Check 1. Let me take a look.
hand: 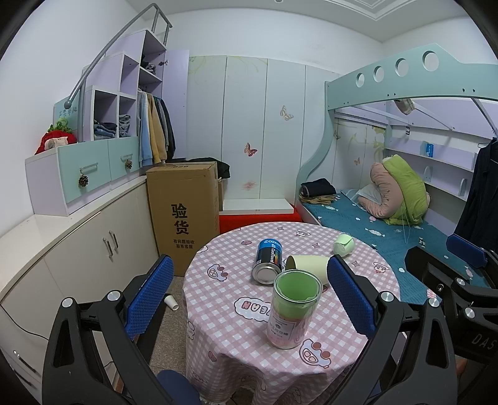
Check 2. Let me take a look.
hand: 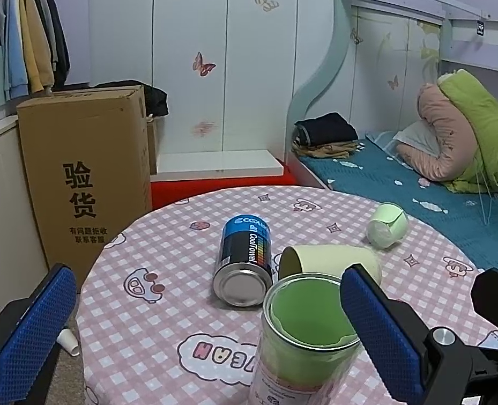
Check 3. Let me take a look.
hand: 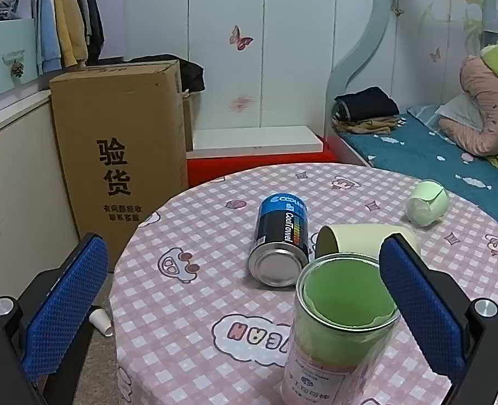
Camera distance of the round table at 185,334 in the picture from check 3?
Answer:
It's about 12.7in away.
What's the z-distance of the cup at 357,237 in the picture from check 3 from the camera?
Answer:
Looks like 13.2in.
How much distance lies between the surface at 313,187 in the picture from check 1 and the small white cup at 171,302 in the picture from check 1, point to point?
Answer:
Roughly 60.7in.
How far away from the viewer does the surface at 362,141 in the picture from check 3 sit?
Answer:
Looks like 61.8in.
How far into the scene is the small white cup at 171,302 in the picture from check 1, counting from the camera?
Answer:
43.4in.
